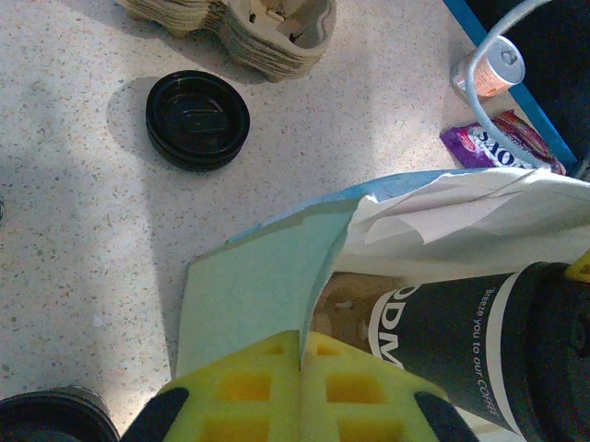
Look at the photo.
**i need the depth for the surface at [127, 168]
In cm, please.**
32.2 centimetres

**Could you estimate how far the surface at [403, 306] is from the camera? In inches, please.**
9.0 inches

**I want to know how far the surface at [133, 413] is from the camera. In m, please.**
0.282 metres

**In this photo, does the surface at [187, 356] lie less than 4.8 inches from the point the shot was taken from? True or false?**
false

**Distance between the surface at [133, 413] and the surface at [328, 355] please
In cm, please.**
27.6 centimetres

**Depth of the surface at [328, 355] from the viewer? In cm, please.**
7.7 centimetres

